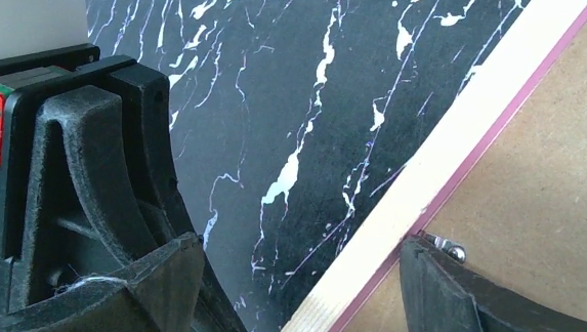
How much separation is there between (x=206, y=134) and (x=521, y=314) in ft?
0.66

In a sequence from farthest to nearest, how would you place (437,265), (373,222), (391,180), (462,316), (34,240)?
(391,180) > (373,222) > (34,240) > (437,265) > (462,316)

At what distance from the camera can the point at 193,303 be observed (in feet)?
0.46

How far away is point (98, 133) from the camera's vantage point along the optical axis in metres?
0.12

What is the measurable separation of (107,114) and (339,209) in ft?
0.32

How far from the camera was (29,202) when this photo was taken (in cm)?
12.2

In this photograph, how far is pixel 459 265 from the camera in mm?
108

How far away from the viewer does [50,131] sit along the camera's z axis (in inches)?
4.52

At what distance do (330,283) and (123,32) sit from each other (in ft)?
0.88

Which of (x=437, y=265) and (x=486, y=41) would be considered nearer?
(x=437, y=265)

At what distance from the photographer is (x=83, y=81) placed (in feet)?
0.43

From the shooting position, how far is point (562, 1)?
0.424ft

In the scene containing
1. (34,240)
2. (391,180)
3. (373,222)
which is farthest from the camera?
(391,180)

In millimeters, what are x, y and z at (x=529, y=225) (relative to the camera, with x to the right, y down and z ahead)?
(71, 18, 127)

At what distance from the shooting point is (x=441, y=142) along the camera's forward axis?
14.3 cm

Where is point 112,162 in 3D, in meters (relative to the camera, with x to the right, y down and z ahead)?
(-0.051, -0.001, 0.128)

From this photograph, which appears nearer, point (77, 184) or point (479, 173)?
point (77, 184)

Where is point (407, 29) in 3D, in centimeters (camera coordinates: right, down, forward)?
(4.7, -5.6, 18.3)

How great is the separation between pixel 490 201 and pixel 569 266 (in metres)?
0.03

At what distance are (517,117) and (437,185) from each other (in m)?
0.03

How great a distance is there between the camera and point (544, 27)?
13.1 centimetres

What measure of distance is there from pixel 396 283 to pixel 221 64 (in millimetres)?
163
